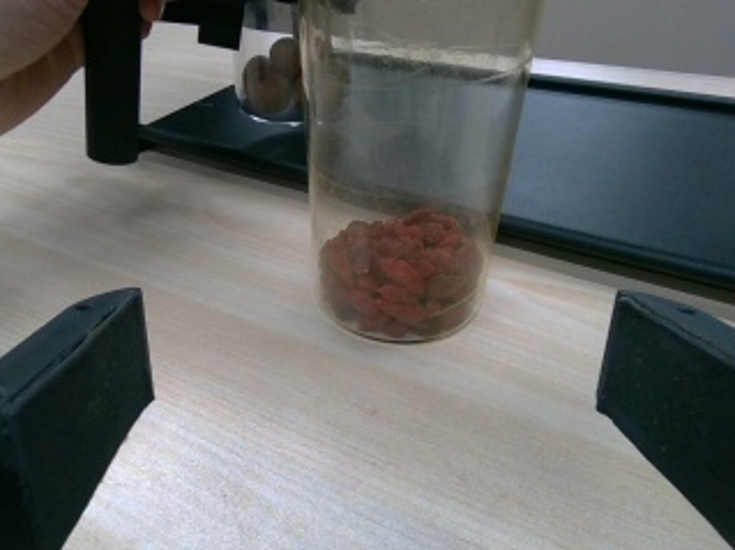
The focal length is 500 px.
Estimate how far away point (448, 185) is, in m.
0.144
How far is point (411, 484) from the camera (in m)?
0.135
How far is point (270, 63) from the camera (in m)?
0.269
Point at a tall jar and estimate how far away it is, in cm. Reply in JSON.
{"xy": [418, 63], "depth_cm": 12.3}
